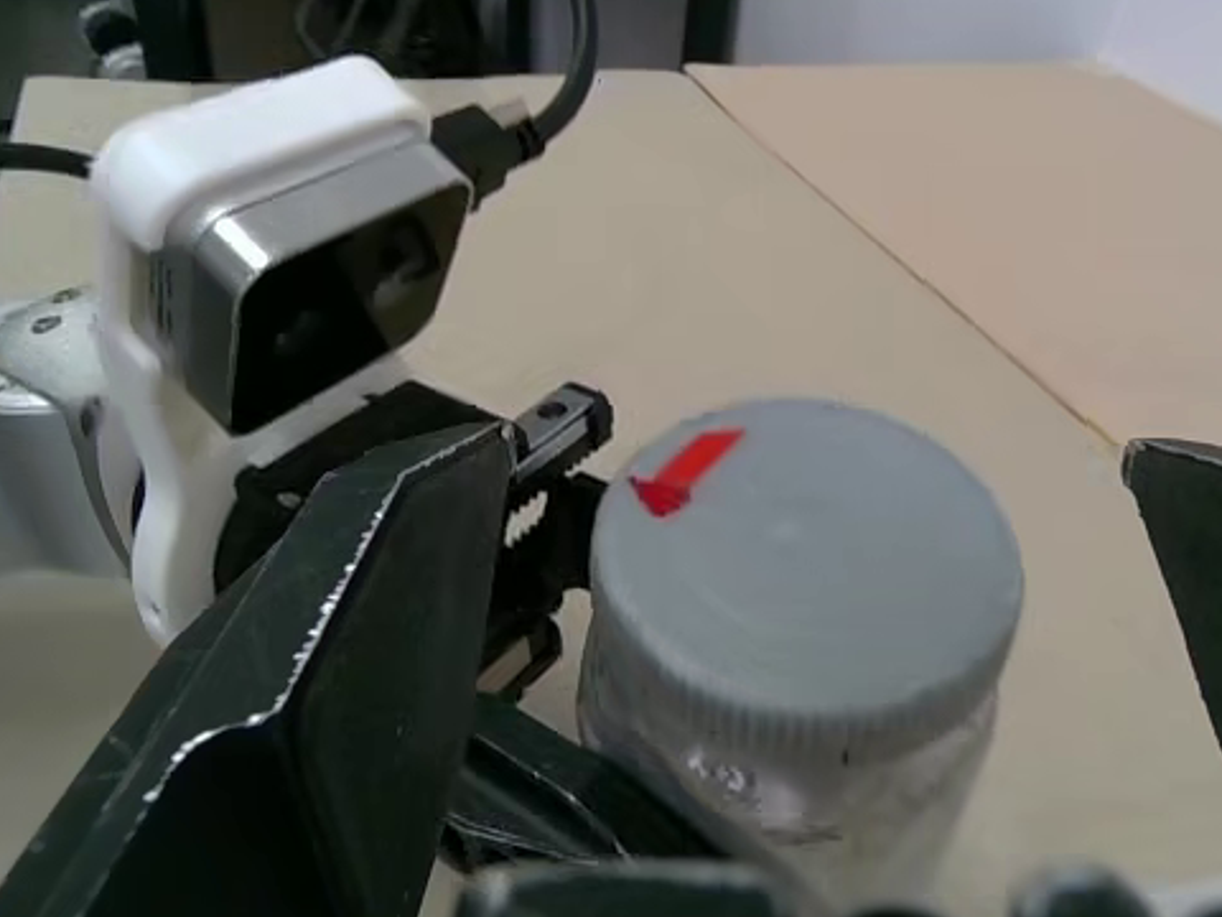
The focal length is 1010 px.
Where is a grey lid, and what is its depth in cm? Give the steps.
Position in the image: (826, 604)
Edges: (595, 560), (1018, 596)
Apparent span = sqrt((1018 - 595)^2 + (596 - 560)^2) = 425 px
True span: about 4.8 cm
Distance from the camera = focal length * true span / apparent span = 1010 * 4.8 / 425 = 11.4 cm
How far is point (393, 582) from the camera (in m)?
0.071
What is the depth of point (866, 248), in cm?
52.6
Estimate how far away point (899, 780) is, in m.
0.110
